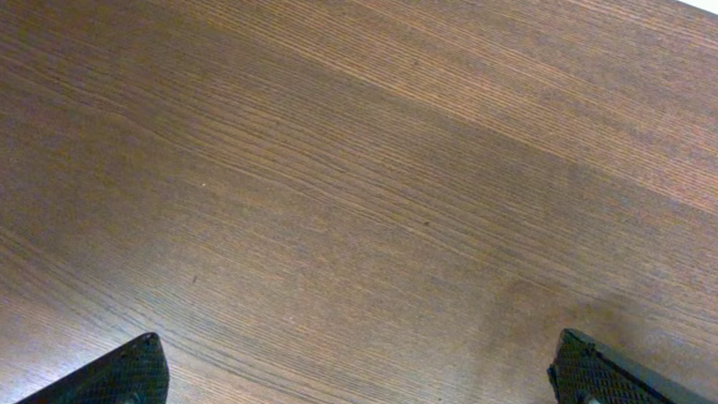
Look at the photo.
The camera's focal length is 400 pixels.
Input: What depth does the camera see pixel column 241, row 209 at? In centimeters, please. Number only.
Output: 34.0
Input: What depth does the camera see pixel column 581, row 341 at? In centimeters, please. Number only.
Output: 8.4
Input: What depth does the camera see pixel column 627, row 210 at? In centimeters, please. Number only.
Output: 32.7
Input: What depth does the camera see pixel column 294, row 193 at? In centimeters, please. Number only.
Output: 33.9
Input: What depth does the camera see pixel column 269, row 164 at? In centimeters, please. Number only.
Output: 34.0
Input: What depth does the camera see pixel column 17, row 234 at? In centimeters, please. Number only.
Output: 34.8
